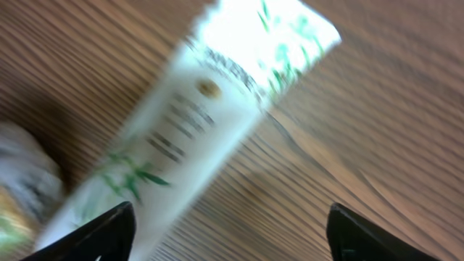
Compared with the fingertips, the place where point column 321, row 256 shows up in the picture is lower.
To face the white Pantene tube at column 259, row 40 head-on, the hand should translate 1.9 cm to the right and 6.1 cm up.
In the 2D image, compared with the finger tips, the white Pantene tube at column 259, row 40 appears higher.
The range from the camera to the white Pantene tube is 14.9 cm.
